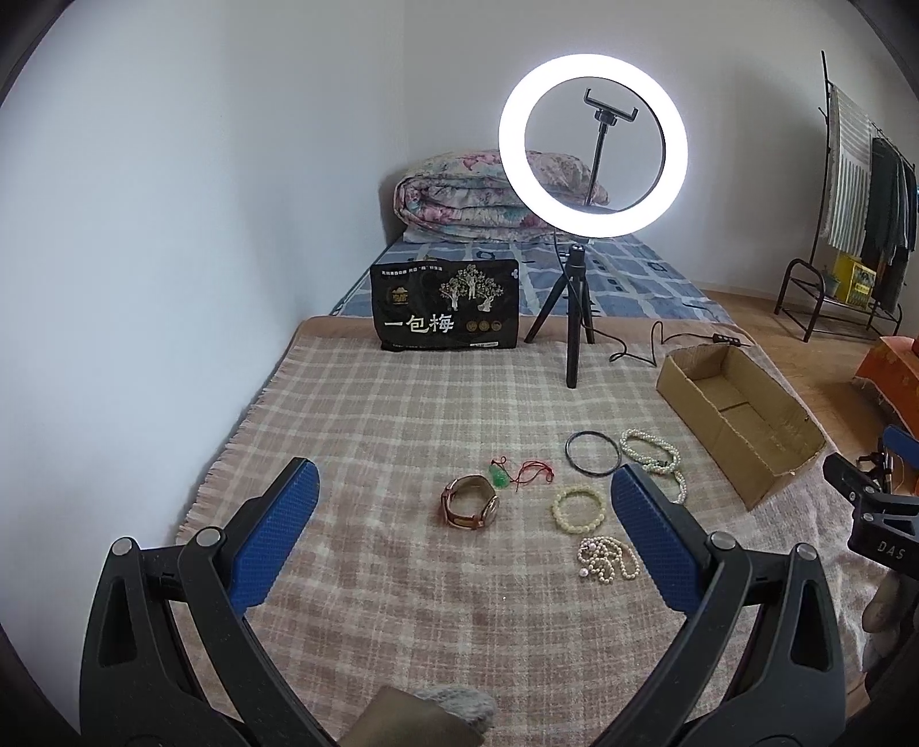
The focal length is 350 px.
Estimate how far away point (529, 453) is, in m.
0.400
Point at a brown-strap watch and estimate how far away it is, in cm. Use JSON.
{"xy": [470, 503], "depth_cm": 34.7}
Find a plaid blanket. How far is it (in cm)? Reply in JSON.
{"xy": [402, 414], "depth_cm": 45.9}
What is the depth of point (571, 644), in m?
0.215
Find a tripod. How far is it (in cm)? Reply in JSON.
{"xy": [575, 322], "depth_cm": 49.7}
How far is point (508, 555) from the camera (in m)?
0.294
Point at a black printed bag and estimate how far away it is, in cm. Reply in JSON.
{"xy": [446, 305], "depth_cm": 55.5}
